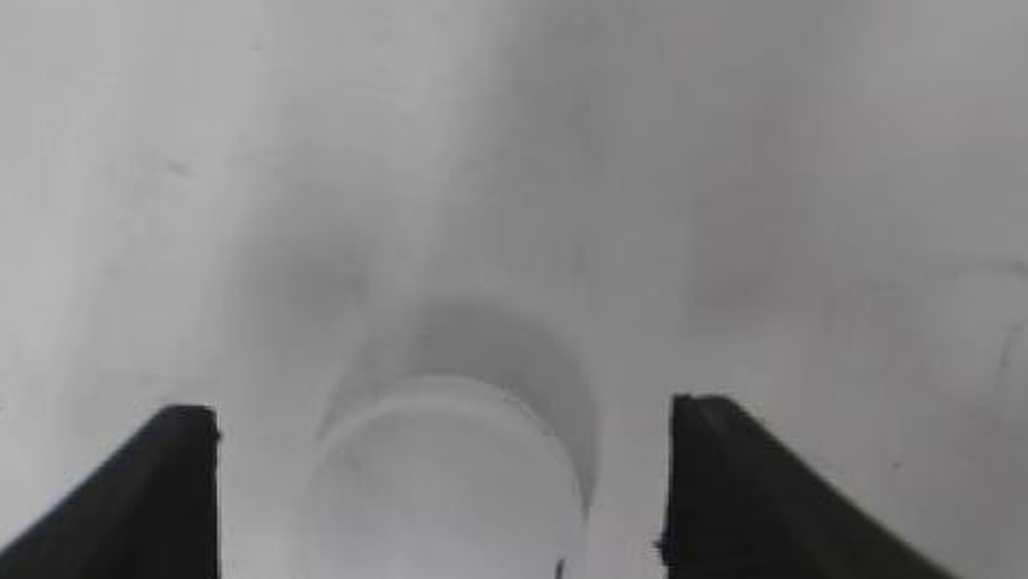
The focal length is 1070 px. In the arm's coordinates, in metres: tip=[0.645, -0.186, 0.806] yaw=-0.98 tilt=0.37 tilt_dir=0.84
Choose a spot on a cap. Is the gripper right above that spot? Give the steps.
Cap: at (446, 516)
Going straight down, the gripper lands at: (454, 445)
Offset right in the picture: about -0.001 m
Offset up in the picture: about -0.009 m
Picture right, in the arm's axes = (cos(yaw), sin(yaw)) = (cos(-0.98), sin(-0.98)) = (0.557, -0.830)
Picture up, in the arm's axes = (-sin(yaw), cos(yaw)) = (0.830, 0.557)
Move = offset right * picture right + offset up * picture up = -0.001 * (0.557, -0.830) + (-0.009) * (0.830, 0.557) = (-0.008, -0.004) m
Target = tip + move = (0.645, -0.186) + (-0.008, -0.004) = (0.637, -0.190) m
Distance to move = sqrt((-0.008)^2 + (-0.004)^2) = 0.009 m
Lined up (within 0.02 m)? 0.009 < 0.02, so yes
